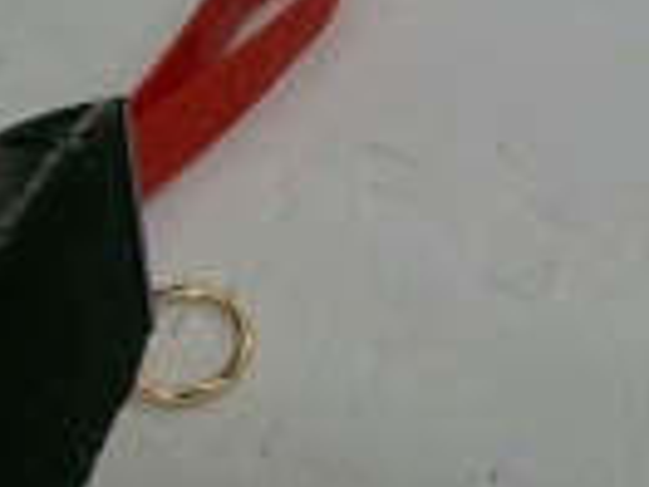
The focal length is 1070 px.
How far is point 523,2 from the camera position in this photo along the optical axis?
0.799ft

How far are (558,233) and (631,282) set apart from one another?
1.7 cm

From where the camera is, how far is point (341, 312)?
19.1 cm

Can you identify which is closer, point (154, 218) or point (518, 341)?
point (518, 341)

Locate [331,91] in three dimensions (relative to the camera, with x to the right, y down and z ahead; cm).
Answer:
(0.2, -3.2, 22.7)

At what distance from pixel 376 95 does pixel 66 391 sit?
0.466 feet

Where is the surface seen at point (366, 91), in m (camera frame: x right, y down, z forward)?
(0.009, -0.032, 0.227)

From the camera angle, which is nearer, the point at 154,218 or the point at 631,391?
the point at 631,391

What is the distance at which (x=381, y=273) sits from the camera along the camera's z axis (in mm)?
196

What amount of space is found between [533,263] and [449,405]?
1.35 inches

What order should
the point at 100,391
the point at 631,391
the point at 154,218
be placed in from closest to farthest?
the point at 100,391, the point at 631,391, the point at 154,218

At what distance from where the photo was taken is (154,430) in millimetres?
178

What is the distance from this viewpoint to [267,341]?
0.188 meters

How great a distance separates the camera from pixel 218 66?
0.695 ft

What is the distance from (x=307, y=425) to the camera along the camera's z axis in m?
0.178

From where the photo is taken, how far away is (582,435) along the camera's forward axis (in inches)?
6.84

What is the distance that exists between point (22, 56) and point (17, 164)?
0.149 meters

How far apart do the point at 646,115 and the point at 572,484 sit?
87mm

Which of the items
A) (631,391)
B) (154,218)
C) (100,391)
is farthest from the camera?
(154,218)

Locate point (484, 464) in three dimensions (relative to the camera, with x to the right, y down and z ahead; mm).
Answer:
(26, 36, 171)

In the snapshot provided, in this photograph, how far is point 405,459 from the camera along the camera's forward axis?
0.173m
